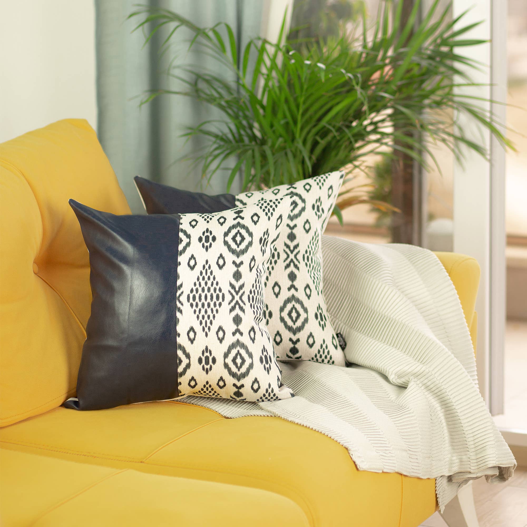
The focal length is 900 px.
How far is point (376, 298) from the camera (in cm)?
222.2
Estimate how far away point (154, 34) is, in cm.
303.2
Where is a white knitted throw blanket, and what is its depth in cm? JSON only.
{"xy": [394, 373], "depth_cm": 207.2}
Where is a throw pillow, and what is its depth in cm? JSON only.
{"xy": [178, 306], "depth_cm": 188.7}
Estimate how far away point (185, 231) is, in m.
1.948
